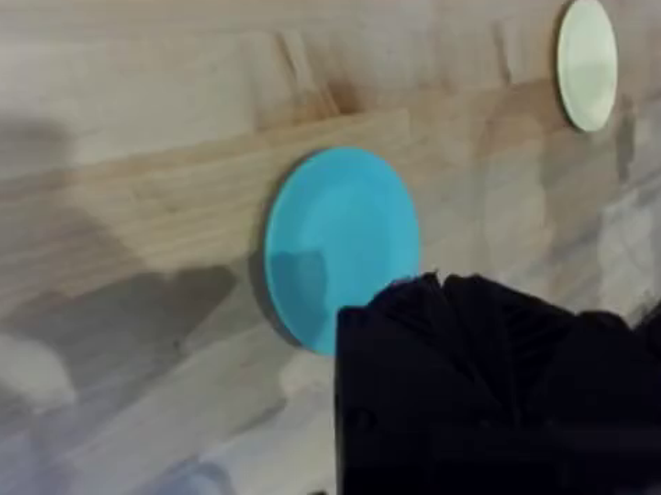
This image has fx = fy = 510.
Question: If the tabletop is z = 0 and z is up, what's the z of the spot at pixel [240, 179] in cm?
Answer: 0.0

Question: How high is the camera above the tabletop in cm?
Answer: 21.7

